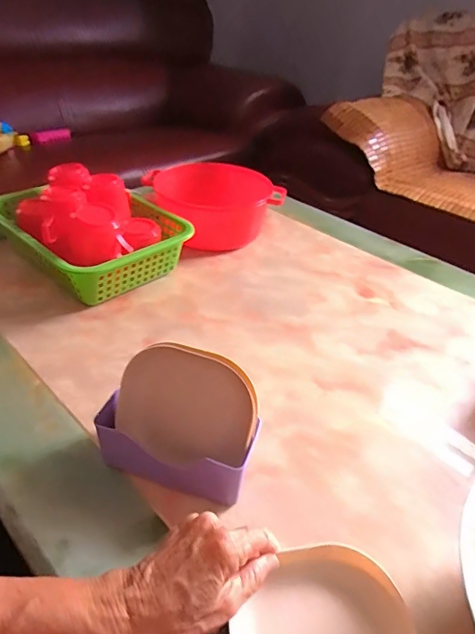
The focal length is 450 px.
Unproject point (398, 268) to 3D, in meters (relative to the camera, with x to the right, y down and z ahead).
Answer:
(0.293, -0.088, 0.814)

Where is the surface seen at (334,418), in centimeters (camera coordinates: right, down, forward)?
(11.1, 11.6, 51.3)

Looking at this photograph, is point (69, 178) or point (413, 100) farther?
point (413, 100)

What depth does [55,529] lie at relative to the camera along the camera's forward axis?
388 millimetres

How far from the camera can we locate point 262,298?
70.1 centimetres

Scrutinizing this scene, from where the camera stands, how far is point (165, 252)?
680 mm

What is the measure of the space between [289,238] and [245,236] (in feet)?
0.34

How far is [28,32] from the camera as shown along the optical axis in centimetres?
163.4

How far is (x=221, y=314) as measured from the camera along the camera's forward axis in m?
0.66

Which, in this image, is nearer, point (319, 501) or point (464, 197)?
point (319, 501)

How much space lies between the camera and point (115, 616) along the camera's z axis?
0.28m

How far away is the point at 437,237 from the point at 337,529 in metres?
1.04

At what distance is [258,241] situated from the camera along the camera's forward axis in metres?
0.86

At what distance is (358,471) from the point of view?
459 millimetres

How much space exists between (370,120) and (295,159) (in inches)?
12.17

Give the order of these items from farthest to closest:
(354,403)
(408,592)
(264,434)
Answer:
(354,403) > (264,434) > (408,592)

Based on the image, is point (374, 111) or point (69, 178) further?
point (374, 111)

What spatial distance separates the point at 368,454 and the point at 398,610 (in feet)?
0.55

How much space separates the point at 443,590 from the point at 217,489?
204 millimetres

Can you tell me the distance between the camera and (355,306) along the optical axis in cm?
70.1

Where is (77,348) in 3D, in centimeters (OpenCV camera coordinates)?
(-21.1, 4.2, 59.1)

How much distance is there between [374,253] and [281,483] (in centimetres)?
54.1

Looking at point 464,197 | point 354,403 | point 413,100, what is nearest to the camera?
point 354,403
